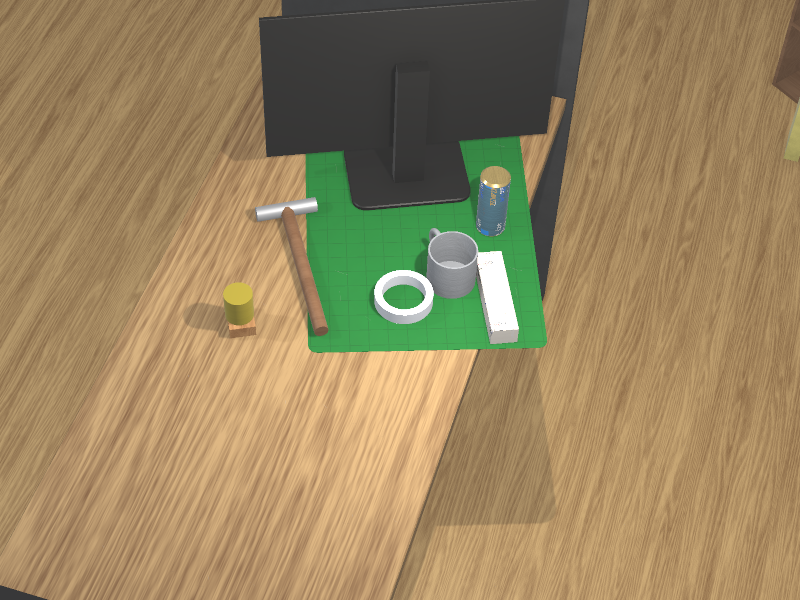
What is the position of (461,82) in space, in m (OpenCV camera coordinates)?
(0.108, -0.382, 2.760)

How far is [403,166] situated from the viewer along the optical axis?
2.864 meters

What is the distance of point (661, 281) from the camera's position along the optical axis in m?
3.623

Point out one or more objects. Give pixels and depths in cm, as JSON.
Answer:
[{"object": "hammer", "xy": [298, 253], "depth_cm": 275.9}, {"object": "cylinder", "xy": [238, 303], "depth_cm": 261.6}]

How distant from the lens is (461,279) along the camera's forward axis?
270.0 centimetres

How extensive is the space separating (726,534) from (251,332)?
3.738 ft

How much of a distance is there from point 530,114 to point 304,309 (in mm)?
550

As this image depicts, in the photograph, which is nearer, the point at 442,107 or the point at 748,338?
the point at 442,107

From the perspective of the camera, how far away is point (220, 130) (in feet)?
12.790

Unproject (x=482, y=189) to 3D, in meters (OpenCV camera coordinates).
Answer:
(0.144, -0.193, 2.749)

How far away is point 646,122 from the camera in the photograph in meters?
3.957

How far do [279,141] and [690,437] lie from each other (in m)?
1.148

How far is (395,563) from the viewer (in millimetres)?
2399

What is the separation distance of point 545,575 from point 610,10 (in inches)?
68.77

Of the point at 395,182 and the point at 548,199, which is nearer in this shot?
the point at 395,182

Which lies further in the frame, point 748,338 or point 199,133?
point 199,133

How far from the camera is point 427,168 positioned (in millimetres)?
2920

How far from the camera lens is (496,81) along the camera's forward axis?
277.0 centimetres
